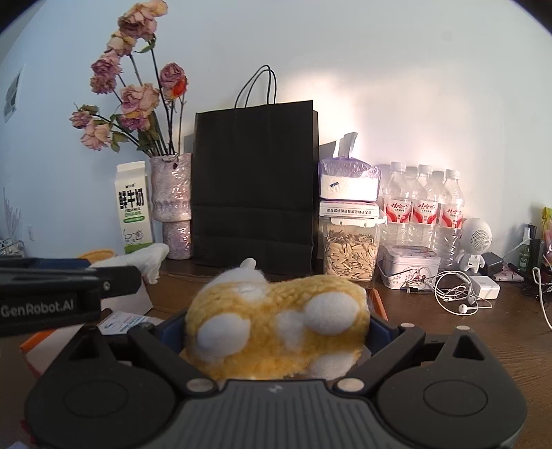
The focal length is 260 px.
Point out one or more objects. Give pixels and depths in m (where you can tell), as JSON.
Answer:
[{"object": "cloth", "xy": [148, 259]}, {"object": "box", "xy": [35, 345]}, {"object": "white packet", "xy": [124, 321], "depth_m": 0.252}, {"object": "tin", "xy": [409, 266], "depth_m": 0.409}]

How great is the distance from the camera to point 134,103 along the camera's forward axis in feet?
1.217

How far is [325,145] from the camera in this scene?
510 mm

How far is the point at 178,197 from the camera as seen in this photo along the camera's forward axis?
1.679ft

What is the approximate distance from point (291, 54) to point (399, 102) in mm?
262

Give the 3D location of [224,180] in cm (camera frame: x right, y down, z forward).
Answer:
(-10.1, -13.5, 48.2)

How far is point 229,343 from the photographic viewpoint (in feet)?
0.320

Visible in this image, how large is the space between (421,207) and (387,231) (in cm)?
9.0

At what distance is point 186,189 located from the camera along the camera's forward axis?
0.514 meters

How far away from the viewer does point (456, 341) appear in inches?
2.69

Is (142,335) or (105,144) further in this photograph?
(105,144)

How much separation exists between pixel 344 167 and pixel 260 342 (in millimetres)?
356

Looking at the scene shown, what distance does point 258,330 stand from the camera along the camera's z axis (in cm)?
10.3

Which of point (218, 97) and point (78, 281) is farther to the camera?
point (218, 97)

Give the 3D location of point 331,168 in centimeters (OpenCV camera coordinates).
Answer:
(8.9, -13.2, 39.5)

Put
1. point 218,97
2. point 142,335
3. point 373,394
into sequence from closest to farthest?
point 373,394 → point 142,335 → point 218,97

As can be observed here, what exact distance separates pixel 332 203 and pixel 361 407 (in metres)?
0.373

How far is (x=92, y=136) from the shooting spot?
395 mm
